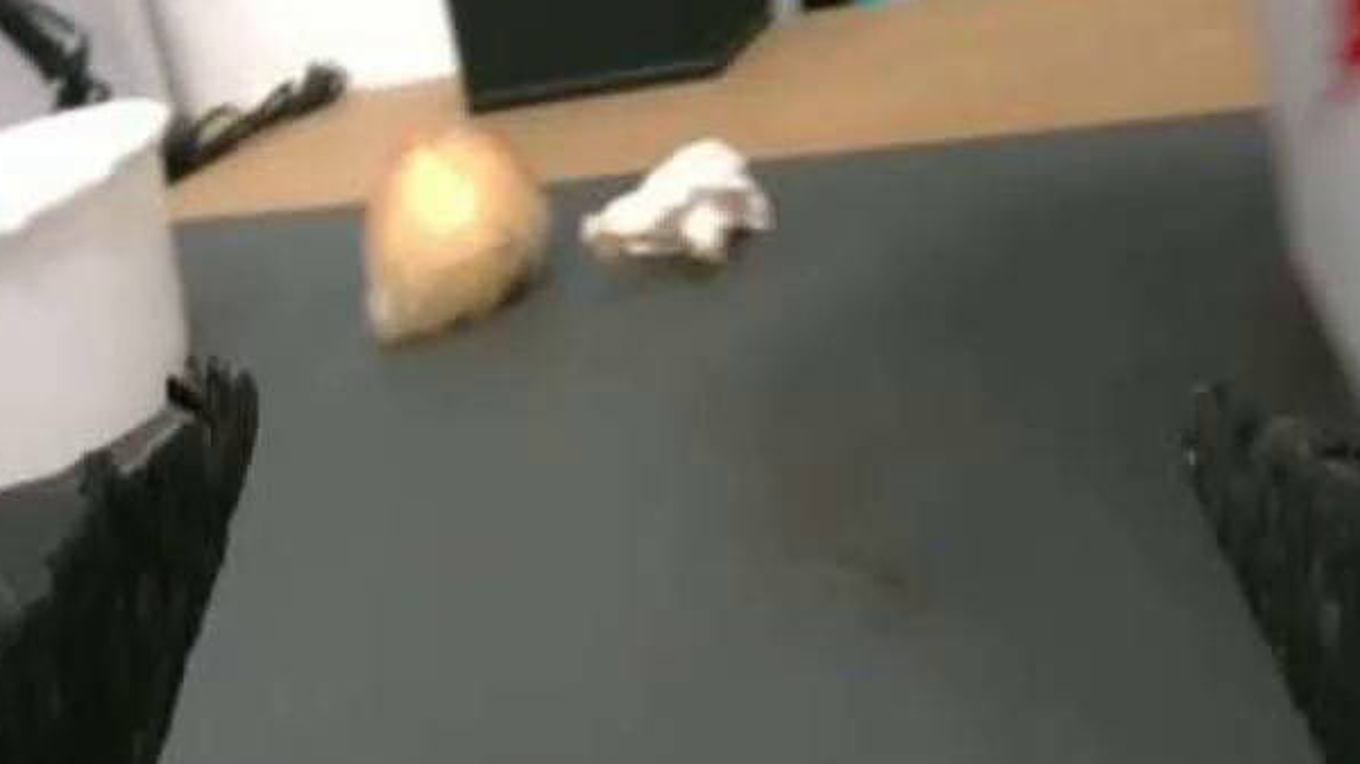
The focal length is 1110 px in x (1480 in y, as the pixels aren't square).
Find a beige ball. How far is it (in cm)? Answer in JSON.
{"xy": [456, 232], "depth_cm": 47.3}
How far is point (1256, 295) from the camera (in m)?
0.357
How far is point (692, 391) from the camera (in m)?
0.398
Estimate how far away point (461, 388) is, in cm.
44.7
